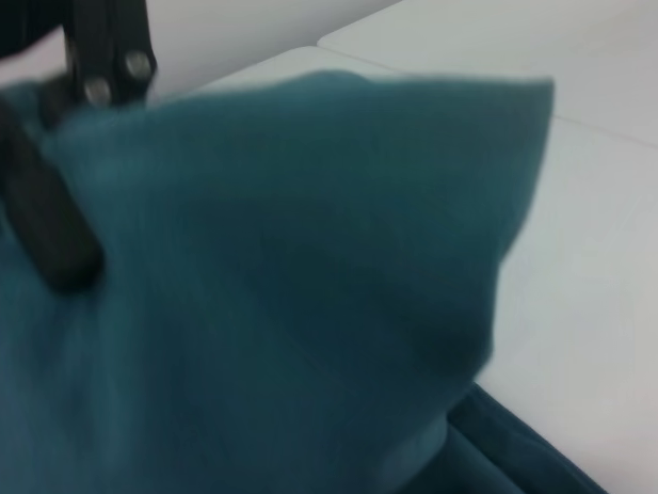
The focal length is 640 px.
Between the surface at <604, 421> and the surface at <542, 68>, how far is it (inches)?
Estimated: 16.9 inches.
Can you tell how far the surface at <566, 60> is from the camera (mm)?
About 641 millimeters.
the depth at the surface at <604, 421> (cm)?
Maybe 30.0 centimeters.
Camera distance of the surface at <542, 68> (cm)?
Around 63.6 centimeters.
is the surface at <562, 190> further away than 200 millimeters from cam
yes
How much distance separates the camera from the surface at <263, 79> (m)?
0.793 meters or so.
